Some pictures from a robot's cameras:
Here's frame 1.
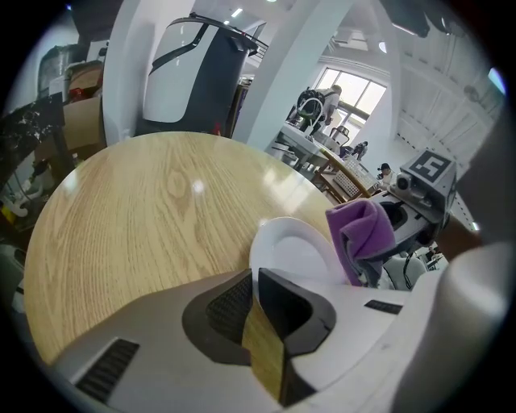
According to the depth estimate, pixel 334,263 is 0.157 metres from the camera.
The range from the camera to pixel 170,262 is 0.085 metres.
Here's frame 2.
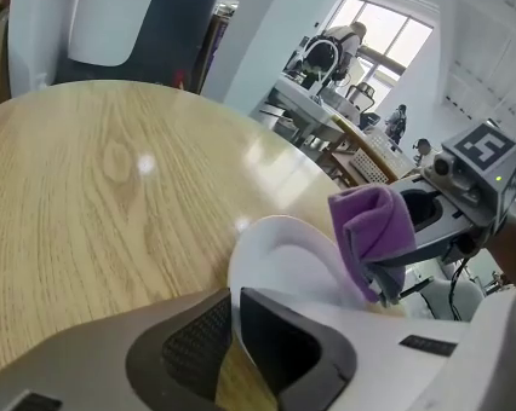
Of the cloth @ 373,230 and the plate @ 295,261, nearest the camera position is the cloth.
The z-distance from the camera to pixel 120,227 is 0.099 metres.
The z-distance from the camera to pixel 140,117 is 0.178 metres.
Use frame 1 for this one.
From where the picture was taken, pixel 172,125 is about 0.572 metres away.
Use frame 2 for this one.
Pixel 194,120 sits 0.239 metres from the camera.
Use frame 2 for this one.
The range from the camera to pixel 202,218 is 0.143 metres.
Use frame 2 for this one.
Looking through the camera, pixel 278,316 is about 0.078 metres away.
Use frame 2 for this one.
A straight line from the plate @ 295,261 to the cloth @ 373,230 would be 0.073 metres long.
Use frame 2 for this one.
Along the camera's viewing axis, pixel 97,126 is 0.133 metres out.
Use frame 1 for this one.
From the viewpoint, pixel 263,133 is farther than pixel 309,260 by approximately 0.483 metres.
